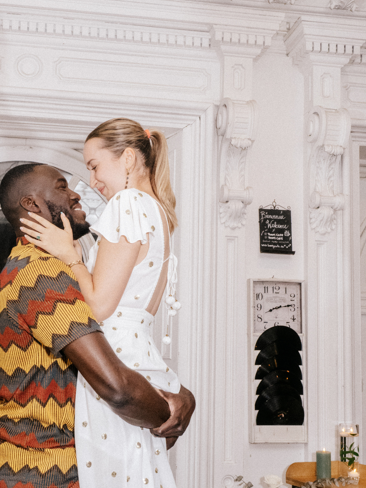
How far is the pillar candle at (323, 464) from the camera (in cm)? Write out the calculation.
Edges: (323, 449), (323, 479)
True span ≈ 16.5 cm
Span in pixels = 479 − 449 = 30 px
Focal length ≈ 580 px
Depth = focal length × true span ÷ span in pixels = 580 × 16.5 ÷ 30 = 319.0 cm
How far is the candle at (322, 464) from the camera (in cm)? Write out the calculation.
Edges: (323, 449), (323, 479)
True span ≈ 16.8 cm
Span in pixels = 479 − 449 = 30 px
Depth = focal length × true span ÷ span in pixels = 580 × 16.8 ÷ 30 = 324.8 cm
